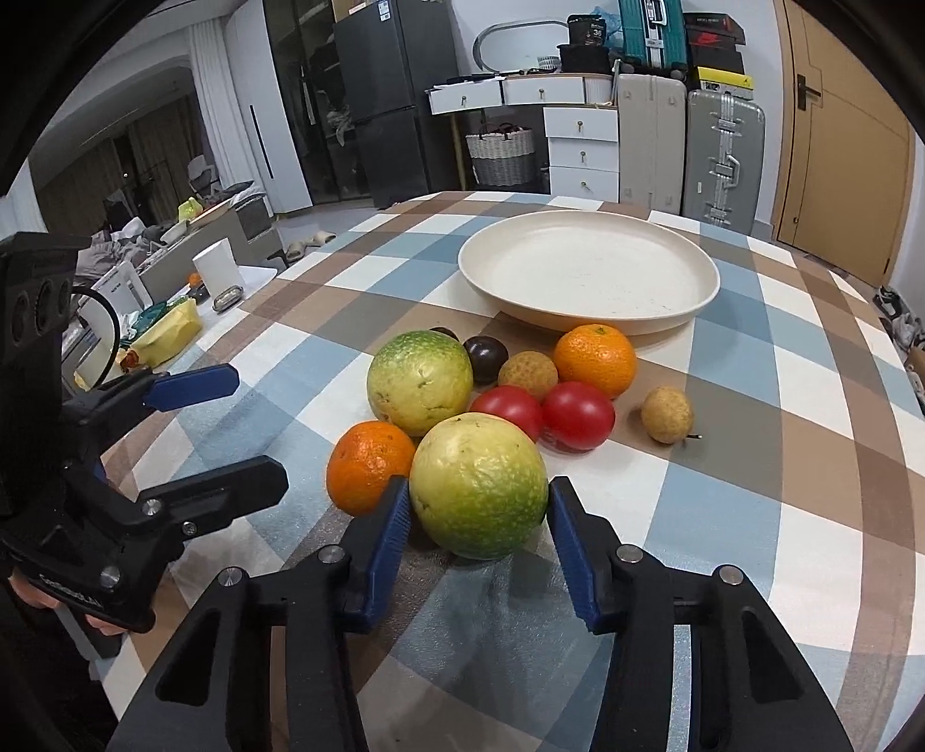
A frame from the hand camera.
To fit around the yellow-green round fruit @ (477, 481), the fingers should spread 5 cm.
The range from the camera to the yellow-green round fruit @ (477, 481) is 10 cm.
The cream round plate @ (563, 270) appears at a camera distance of 26 cm.
The vector from the yellow-green round fruit @ (477, 481) to the cream round plate @ (563, 270) has a length of 21 cm.
